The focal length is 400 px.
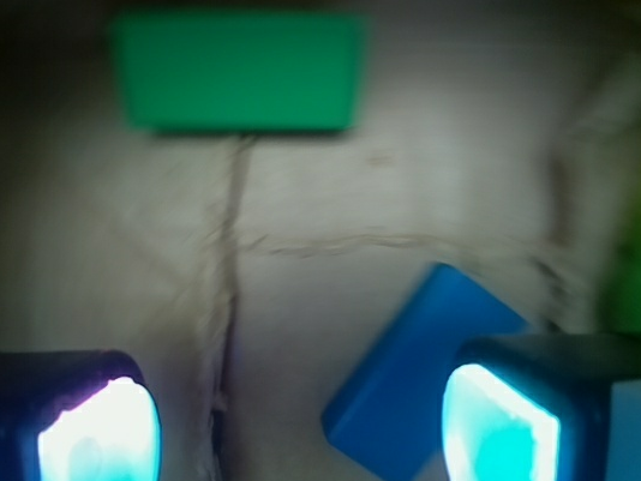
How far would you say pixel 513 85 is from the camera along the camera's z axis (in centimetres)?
15.2

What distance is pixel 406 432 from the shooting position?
0.13 m

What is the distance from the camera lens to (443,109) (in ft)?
0.49

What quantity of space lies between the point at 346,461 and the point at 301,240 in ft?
0.27

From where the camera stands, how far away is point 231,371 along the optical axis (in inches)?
5.61

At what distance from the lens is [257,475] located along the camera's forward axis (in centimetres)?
14.1

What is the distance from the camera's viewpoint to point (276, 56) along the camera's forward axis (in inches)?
4.67

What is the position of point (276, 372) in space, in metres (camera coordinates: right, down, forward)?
(-0.016, 0.048, 0.144)

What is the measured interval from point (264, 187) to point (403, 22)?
0.262ft

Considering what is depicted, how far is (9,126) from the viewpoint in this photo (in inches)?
5.25

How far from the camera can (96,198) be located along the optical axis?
13.8 cm

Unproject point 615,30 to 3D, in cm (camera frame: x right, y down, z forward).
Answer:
(12.0, -8.4, 15.3)

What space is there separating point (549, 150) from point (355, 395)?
0.12m

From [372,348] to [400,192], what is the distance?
5.8 centimetres

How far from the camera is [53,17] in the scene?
0.12 m

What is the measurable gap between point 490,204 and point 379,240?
1.73 inches

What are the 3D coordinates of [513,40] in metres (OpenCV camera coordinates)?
(0.074, -0.076, 0.150)

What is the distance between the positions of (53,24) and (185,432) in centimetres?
15.5
